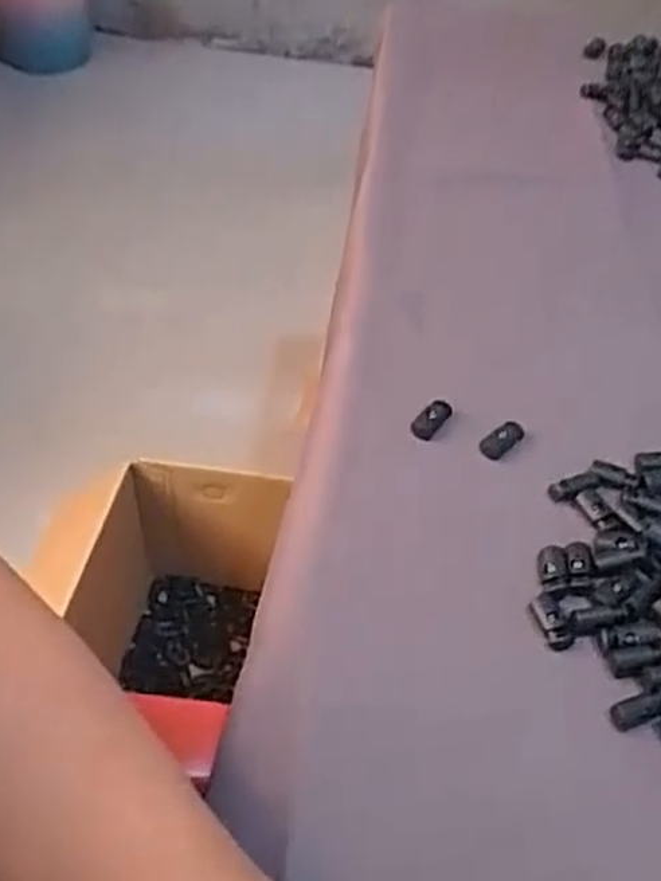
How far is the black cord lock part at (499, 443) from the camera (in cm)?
40.9
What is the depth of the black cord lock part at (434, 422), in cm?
41.5
